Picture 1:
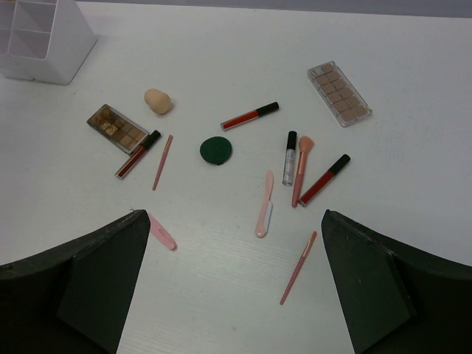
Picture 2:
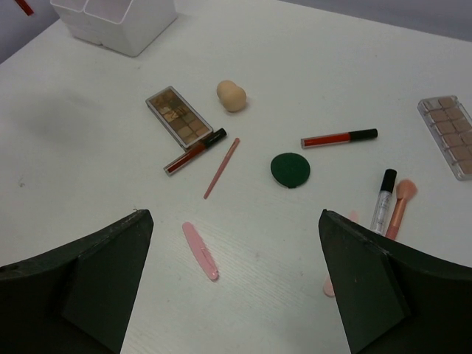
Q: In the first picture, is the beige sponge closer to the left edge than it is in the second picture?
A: yes
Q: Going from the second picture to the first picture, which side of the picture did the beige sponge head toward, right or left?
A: left
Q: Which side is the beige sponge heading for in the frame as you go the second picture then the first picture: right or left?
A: left
